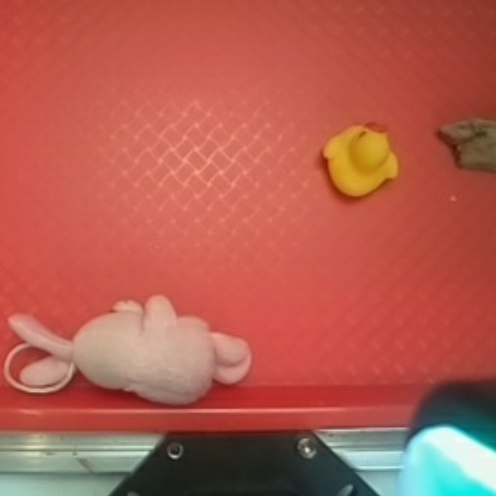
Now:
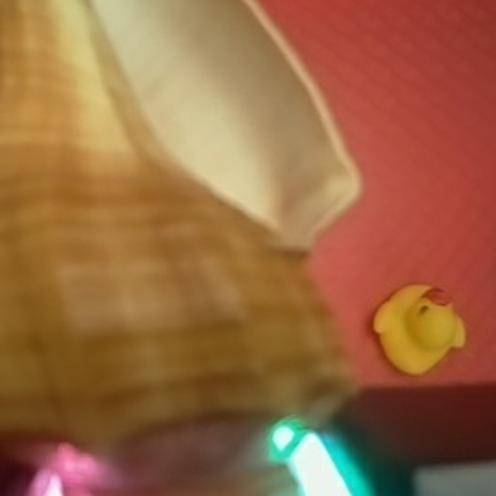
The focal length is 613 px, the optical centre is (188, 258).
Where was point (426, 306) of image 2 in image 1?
[364, 131]
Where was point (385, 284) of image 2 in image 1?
[339, 123]
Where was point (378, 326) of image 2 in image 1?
[327, 152]
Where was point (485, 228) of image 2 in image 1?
[426, 93]
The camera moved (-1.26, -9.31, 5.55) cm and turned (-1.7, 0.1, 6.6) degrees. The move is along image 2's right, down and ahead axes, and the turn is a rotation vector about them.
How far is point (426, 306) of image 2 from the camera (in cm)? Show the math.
Same point in image 1: (364, 131)
Lens distortion: small
Corrected for the turn = (364, 131) rotated by (1.7, -0.1, -6.6) degrees = (347, 92)
Disparity in y = 92 - 306 = -214 px
Pixels from centre = 92 - 258 = -166 px
Depth = (focal length * move down - pixels from centre * move ahead) / disparity = (613 * (-9.31) - (-166) * 5.55) / (-214) = (-5707.03 - (-921.3)) / (-214) = -4785.73 / (-214) = 22.4 cm
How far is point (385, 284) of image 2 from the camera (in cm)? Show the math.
Same point in image 1: (339, 123)
Lens distortion: small
Corrected for the turn = (339, 123) rotated by (1.7, -0.1, -6.6) degrees = (321, 87)
Disparity in y = 87 - 284 = -197 px
Pixels from centre = 87 - 258 = -171 px
Depth = (focal length * move down - pixels from centre * move ahead) / disparity = (613 * (-9.31) - (-171) * 5.55) / (-197) = (-5707.03 - (-949.05)) / (-197) = -4757.98 / (-197) = 24.2 cm
